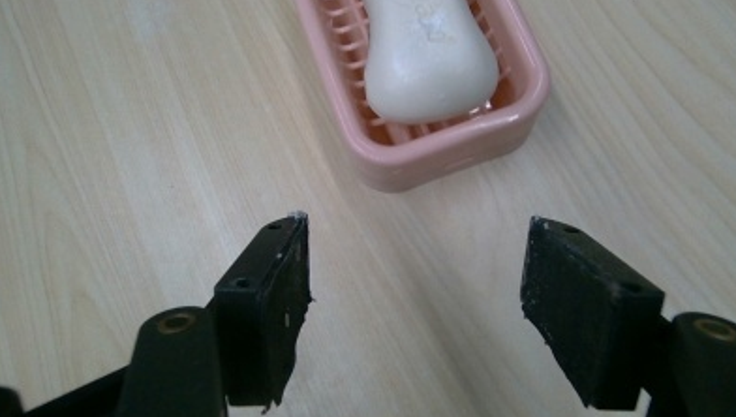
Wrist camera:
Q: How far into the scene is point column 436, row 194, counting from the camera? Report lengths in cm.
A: 18 cm
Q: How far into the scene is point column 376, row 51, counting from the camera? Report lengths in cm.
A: 15 cm
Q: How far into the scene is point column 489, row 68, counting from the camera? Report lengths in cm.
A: 15 cm
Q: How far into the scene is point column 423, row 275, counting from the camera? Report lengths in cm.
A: 18 cm
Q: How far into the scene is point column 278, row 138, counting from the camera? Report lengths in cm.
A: 20 cm
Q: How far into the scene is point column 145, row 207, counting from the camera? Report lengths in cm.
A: 20 cm
